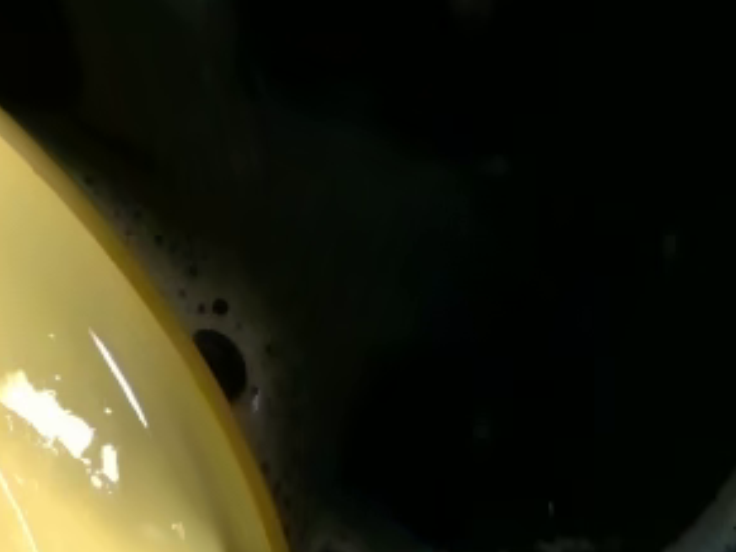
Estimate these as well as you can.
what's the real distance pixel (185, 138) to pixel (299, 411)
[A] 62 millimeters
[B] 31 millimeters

[B] 31 millimeters

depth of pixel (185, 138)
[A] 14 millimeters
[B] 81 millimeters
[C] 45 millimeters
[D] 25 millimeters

[B] 81 millimeters

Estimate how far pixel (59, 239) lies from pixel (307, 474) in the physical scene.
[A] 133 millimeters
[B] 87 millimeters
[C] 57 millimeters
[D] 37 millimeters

[D] 37 millimeters

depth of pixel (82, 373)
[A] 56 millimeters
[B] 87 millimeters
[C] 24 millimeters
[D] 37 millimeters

[B] 87 millimeters

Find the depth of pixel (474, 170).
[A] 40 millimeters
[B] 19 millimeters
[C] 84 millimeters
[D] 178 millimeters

[C] 84 millimeters

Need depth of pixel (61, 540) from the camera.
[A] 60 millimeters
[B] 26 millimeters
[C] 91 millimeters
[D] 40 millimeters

[C] 91 millimeters

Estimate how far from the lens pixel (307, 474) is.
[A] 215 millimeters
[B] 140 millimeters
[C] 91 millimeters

[C] 91 millimeters

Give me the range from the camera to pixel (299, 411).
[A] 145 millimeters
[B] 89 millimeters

[B] 89 millimeters

